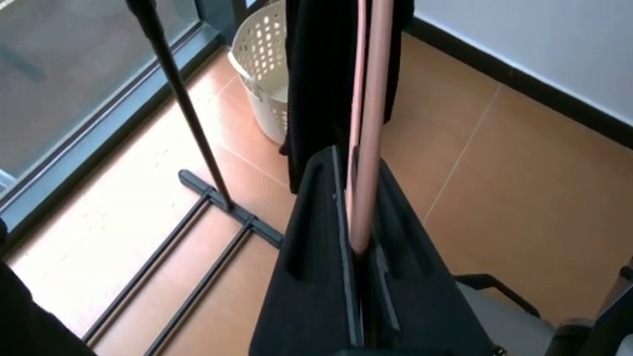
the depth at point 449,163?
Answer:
1.343 m
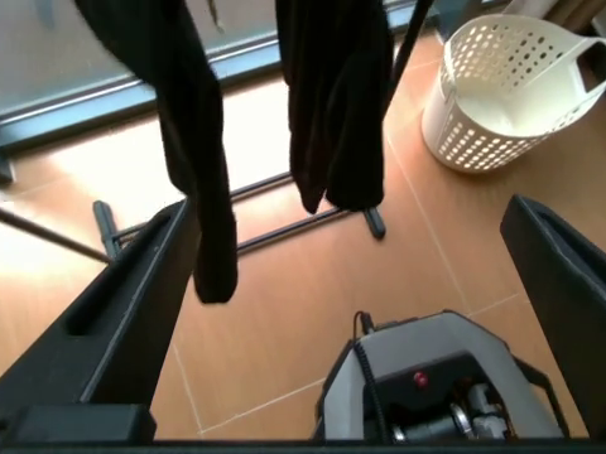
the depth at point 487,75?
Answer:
1.275 m
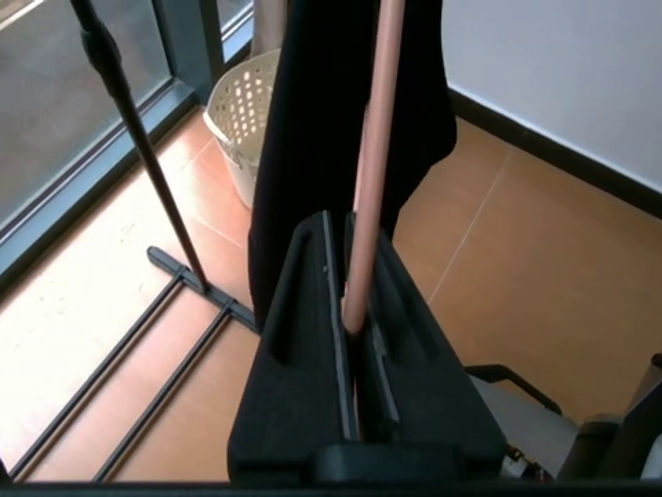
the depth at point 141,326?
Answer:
1.124 m
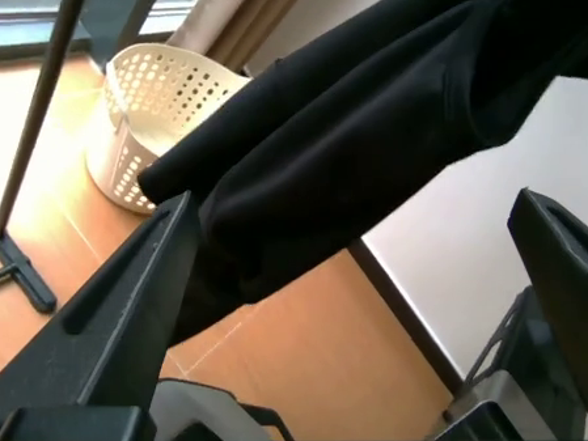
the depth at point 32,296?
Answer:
0.971 m
